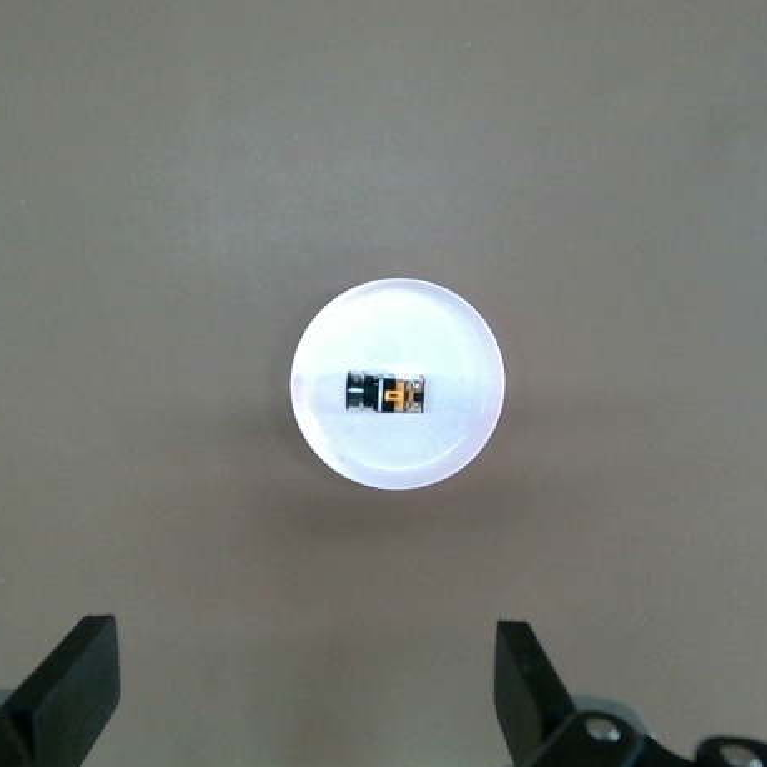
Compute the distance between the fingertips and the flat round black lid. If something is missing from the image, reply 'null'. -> null
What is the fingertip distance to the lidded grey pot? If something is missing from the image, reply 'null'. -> null
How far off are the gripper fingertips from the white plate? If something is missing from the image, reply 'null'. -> Around 41.3 cm to the white plate.
